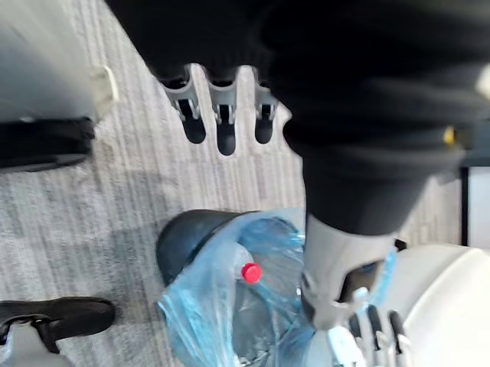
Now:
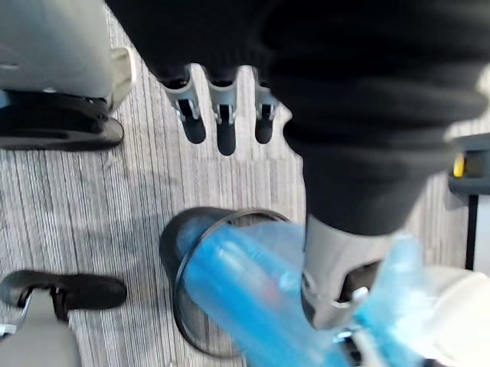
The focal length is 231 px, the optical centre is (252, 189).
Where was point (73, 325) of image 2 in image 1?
[64, 353]
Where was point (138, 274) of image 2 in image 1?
[126, 290]
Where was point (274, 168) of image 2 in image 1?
[260, 163]
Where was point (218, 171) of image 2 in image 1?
[200, 173]
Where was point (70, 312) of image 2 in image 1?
[58, 341]
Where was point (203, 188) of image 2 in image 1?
[186, 193]
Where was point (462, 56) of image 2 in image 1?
on the gripper
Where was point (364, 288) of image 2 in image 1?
on the gripper
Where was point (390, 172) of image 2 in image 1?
on the gripper
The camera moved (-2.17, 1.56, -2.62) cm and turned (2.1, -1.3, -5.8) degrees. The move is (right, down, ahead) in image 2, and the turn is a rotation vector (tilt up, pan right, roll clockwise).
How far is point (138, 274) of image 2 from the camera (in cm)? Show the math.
Match in image 1: (126, 290)
Lens distortion: small
Without the rotation = (126, 290) rotated by (-2.1, 1.3, 5.8) degrees = (121, 286)
Disparity in x = 121 - 138 = -17 px
Pixels from centre = 121 - 252 = -131 px
Depth = (focal length * move right - pixels from centre * move ahead) / disparity = (231 * (-2.17) - (-131) * (-2.62)) / (-17) = (-501.27 - 343.22) / (-17) = -844.49 / (-17) = 49.7 cm
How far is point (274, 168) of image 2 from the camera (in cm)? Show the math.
Match in image 1: (260, 163)
Lens distortion: small
Without the rotation = (260, 163) rotated by (-2.1, 1.3, 5.8) degrees = (267, 173)
Disparity in x = 267 - 274 = -7 px, too small to triangulate
Estimated depth ≈ 63.1 cm
